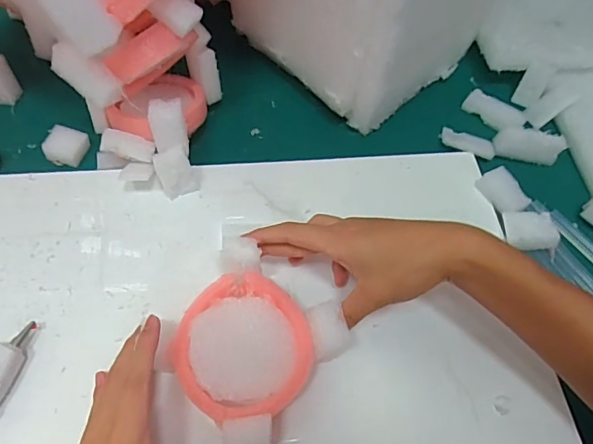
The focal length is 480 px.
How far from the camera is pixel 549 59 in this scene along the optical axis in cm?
55.7

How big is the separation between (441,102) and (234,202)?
11.08 inches

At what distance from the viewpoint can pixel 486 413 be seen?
383mm

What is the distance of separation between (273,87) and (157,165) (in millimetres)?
195

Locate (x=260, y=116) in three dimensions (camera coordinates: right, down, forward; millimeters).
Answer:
(-41, -117, 532)

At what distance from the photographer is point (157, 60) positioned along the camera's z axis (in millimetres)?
400

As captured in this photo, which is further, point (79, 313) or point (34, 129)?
point (34, 129)

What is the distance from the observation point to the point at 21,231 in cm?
42.2

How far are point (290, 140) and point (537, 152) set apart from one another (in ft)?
0.863

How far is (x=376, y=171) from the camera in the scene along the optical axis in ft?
1.629

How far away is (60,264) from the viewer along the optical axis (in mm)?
412

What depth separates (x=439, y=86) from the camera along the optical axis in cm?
58.5

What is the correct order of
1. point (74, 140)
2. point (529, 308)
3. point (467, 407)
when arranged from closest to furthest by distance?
point (529, 308)
point (467, 407)
point (74, 140)

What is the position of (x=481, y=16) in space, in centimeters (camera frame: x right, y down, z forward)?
(21.5, -24.0, 57.4)

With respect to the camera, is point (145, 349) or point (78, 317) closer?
point (145, 349)

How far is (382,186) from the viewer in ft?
1.613

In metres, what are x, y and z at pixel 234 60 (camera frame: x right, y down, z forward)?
(-0.075, -0.194, 0.572)

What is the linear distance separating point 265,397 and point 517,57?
47.3 centimetres

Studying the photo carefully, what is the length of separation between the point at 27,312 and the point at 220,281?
0.548 ft

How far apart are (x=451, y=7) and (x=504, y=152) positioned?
16.1 cm

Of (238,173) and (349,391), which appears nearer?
(349,391)

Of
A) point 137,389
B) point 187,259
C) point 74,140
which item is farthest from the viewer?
point 74,140

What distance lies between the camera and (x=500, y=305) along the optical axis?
337 mm
